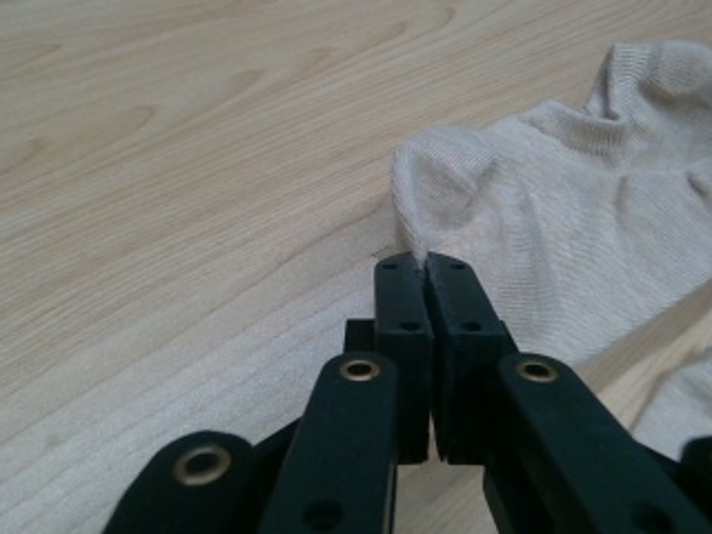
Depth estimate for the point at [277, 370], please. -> The depth is 14.0 cm.
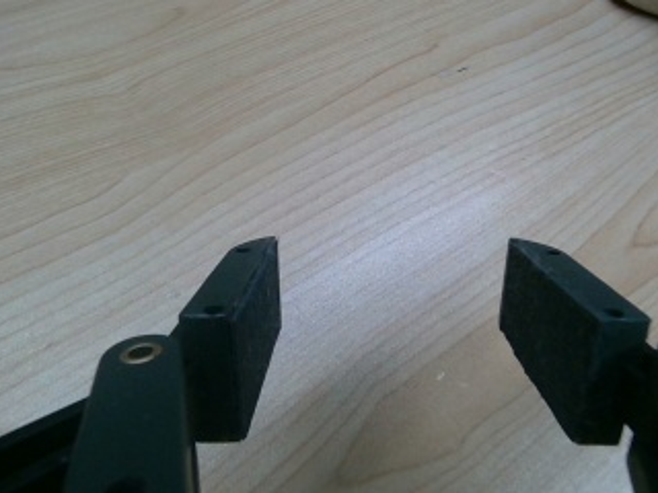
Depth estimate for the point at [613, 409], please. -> The depth is 7.0 cm.
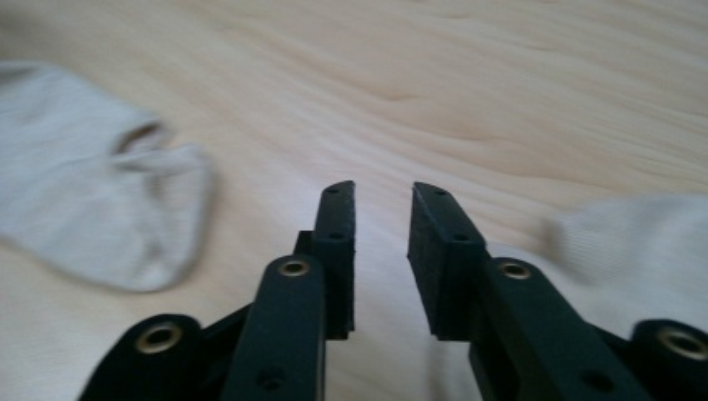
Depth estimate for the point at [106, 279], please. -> The depth is 14.2 cm.
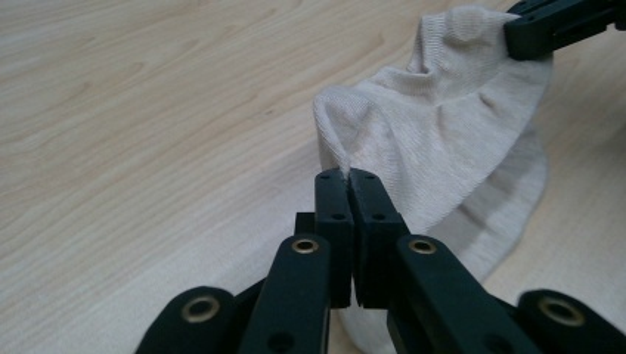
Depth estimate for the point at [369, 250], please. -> The depth is 7.7 cm.
